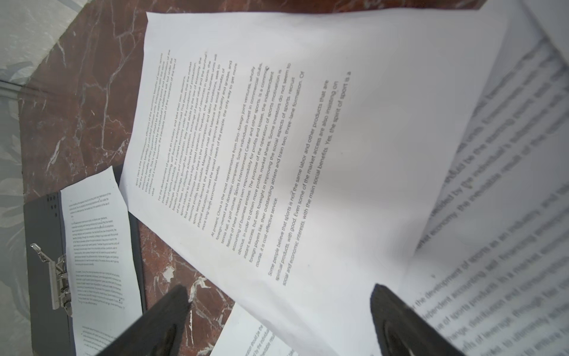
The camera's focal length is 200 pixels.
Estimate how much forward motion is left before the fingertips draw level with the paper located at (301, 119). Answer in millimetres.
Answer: 83 millimetres
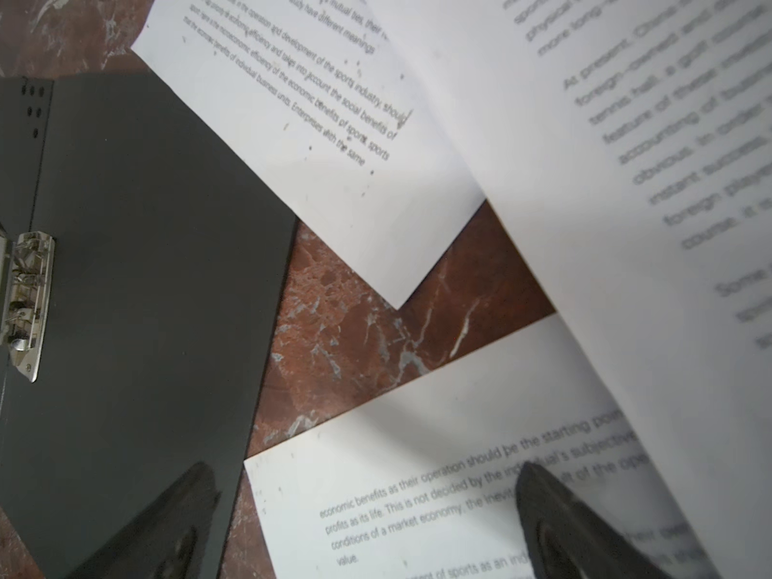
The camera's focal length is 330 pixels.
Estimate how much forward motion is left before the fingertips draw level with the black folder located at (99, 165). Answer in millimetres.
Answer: 163 millimetres
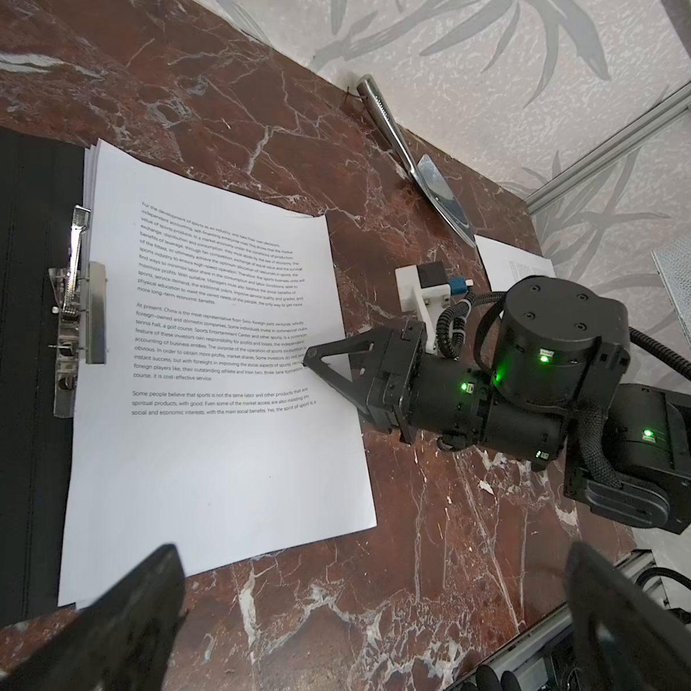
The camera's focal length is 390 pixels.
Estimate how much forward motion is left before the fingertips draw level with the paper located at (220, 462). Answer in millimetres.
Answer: 170 millimetres
